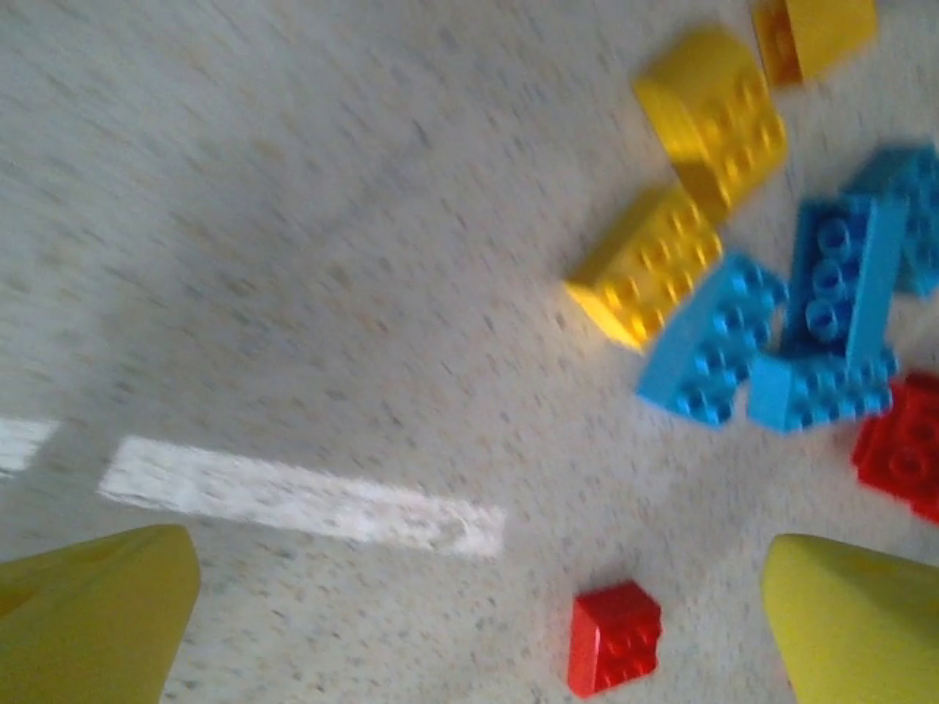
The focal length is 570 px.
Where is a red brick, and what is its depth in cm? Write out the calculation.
Pixel: (614, 637)
Opposite edges: (570, 639), (658, 639)
Size in pixels = 658 - 570 = 88 px
Actual size ≈ 3.6 cm
Distance from the camera = focal length · actual size / size in pixels = 570 · 3.6 / 88 = 23.3 cm
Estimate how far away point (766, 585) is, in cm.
9.2
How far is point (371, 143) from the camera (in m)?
0.165
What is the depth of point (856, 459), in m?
0.284
